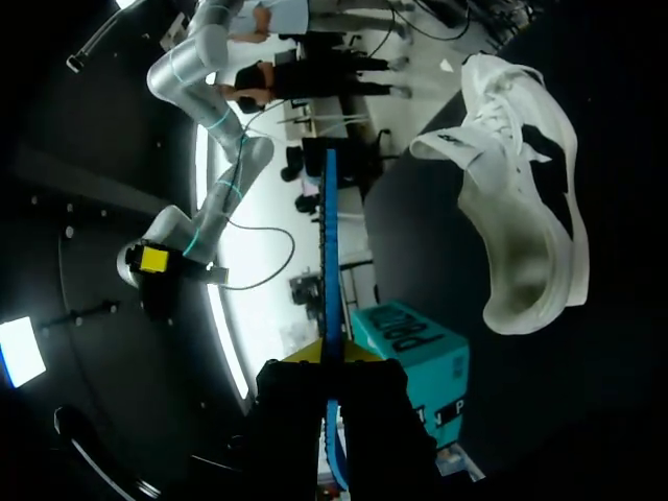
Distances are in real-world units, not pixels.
1. What's the straight distance from pixel (362, 106) over to pixel (296, 144)?
Pixel (362, 106) and pixel (296, 144) are 1.18 m apart.
2. i need the depth for pixel (389, 145)
The distance from the camera to pixel (389, 145) comes out to 2.12 m.
3. how far is pixel (336, 142) from pixel (195, 295) in real life
The straight-line distance between pixel (195, 295) and pixel (336, 142) is 2.89 m.
4. i need the depth for pixel (388, 171)
Pixel (388, 171) appears at a camera distance of 0.58 m.
5. Looking at this photo, what's the depth of pixel (195, 295)?
The distance from the camera to pixel (195, 295) is 2.86 m.
6. What's the distance to pixel (362, 106) from the camera position?
Measured from the camera, pixel (362, 106) is 2.56 m away.
7. Distance, pixel (265, 199) to pixel (388, 171)?
Going straight from pixel (265, 199) to pixel (388, 171) covers 2.85 m.
